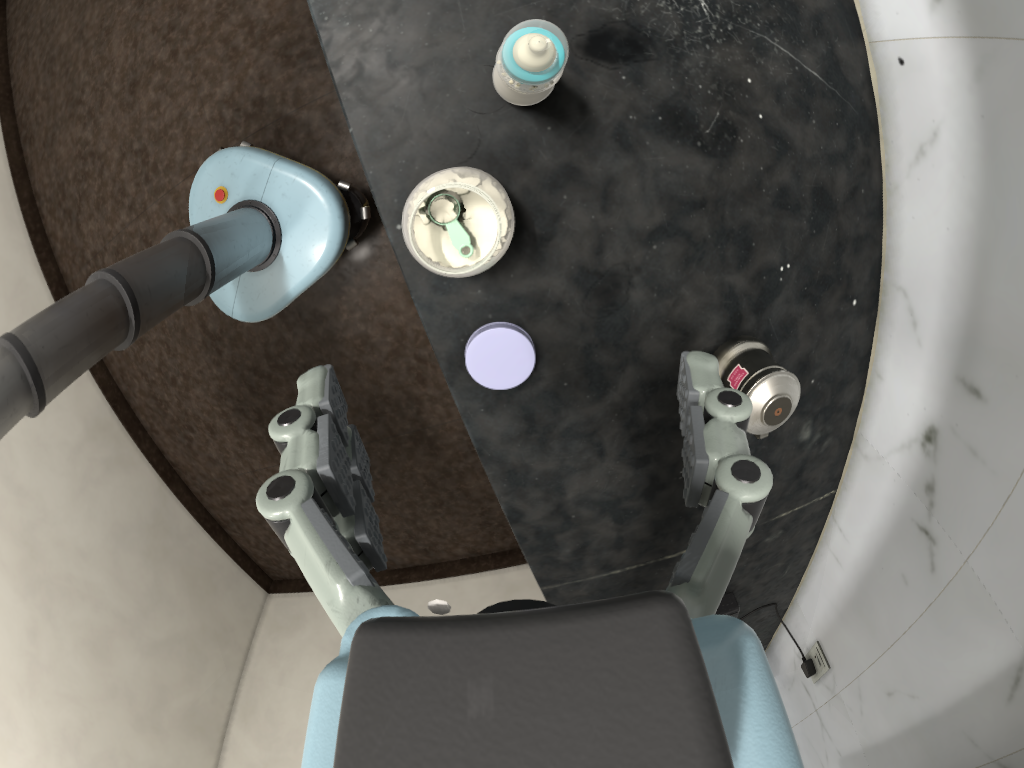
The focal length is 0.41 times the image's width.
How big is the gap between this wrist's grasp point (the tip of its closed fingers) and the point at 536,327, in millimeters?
312

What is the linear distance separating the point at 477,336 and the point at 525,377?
7.1 cm

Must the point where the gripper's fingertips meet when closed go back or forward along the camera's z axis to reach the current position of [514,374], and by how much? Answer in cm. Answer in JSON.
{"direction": "forward", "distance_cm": 31.5}

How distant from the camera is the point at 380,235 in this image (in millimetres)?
1194

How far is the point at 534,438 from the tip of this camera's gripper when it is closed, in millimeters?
387

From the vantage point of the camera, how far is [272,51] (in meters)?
0.85

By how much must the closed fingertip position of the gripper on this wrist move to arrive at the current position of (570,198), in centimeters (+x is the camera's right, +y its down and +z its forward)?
(5.6, -18.4, 23.5)

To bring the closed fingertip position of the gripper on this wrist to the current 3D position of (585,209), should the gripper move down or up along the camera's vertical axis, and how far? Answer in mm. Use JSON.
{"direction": "up", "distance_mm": 175}

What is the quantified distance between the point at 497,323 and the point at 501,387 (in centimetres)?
7.3

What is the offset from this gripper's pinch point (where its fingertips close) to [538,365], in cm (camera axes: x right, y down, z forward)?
(2.9, -2.5, 32.8)

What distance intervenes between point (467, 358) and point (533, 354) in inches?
2.78

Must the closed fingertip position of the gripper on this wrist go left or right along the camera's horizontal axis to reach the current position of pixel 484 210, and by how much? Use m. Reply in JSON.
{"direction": "left", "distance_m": 0.024}

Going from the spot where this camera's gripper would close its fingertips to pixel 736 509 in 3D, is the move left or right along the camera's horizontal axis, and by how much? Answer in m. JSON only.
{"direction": "right", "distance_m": 0.049}

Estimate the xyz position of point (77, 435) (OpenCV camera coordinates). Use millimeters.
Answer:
(-1855, 220, 1109)

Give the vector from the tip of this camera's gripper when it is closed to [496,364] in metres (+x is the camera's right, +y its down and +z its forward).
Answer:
(-0.017, -0.025, 0.308)

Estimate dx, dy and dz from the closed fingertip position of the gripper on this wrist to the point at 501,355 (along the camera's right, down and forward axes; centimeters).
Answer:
(-1.2, -3.4, 30.3)

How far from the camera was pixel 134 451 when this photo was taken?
1.43m

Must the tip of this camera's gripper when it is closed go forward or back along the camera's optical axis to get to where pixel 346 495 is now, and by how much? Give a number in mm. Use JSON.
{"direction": "back", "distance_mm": 48}

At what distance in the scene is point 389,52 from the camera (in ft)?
0.97

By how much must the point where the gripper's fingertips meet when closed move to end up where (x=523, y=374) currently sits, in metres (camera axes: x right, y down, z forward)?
(0.012, -0.014, 0.316)
